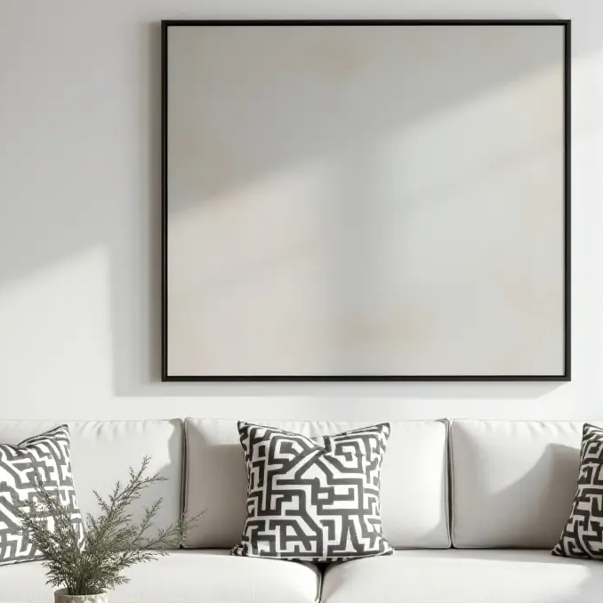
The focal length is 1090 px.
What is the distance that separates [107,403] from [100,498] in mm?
665

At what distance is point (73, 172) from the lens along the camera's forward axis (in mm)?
3972

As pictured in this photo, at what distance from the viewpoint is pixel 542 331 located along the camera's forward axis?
3.91 metres

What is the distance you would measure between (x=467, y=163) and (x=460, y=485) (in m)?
1.15

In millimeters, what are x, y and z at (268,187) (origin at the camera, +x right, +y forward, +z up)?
(-120, 3942, 412)

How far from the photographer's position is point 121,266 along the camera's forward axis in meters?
3.97

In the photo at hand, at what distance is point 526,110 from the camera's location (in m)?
3.93

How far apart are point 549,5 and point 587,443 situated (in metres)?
1.60

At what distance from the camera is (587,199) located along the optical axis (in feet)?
12.9

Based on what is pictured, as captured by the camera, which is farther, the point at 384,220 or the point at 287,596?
the point at 384,220

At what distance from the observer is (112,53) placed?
3.98 m

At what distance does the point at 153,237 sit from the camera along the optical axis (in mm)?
3975

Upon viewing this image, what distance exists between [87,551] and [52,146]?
1973 millimetres

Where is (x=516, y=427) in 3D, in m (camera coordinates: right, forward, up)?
(0.72, 3.63, -0.42)

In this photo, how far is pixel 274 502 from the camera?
131 inches

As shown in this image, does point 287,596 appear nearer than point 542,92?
Yes

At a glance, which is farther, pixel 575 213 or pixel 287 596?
pixel 575 213

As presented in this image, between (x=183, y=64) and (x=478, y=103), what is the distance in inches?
42.2

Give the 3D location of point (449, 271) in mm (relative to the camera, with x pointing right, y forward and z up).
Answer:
(532, 3917, 107)

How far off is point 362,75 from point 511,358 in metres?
1.15

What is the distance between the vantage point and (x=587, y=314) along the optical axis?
3.93 m
